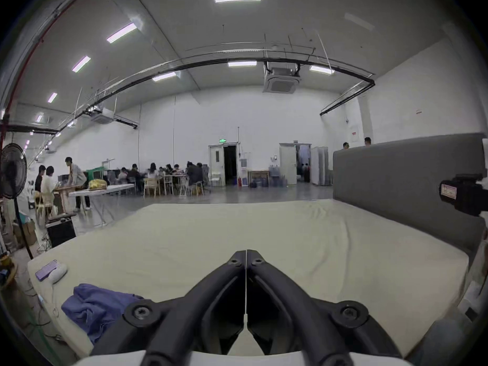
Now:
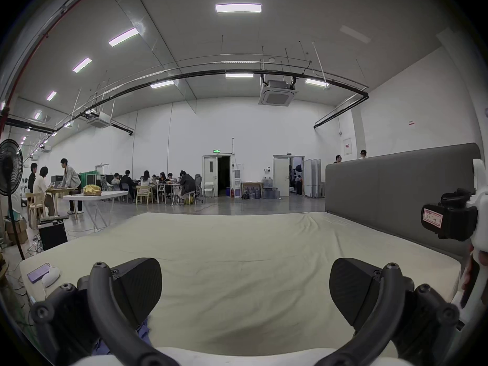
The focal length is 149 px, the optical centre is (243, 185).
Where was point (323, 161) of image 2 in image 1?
[331, 148]
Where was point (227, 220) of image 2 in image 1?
[234, 208]
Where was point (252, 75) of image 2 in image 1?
[255, 63]
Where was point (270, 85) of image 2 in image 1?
[274, 73]
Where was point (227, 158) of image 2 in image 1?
[233, 147]
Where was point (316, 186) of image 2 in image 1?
[323, 173]
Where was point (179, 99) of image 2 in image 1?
[182, 90]
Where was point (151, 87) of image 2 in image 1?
[153, 80]
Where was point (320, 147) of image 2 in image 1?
[327, 134]
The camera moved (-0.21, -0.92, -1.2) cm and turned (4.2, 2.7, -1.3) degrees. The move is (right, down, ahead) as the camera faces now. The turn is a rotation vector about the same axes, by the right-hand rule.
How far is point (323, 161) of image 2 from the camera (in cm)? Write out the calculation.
In image 1: (331, 148)
Lens distortion: too large to triangulate
Estimated depth ≈ 740.5 cm
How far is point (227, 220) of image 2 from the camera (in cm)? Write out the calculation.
In image 1: (234, 208)
Lens distortion: small
Without the rotation = (234, 208) rotated by (-4.2, -2.7, 1.3) degrees = (226, 219)
Disparity in x = 226 − 227 = -1 px, too small to triangulate
Estimated depth ≈ 129.0 cm
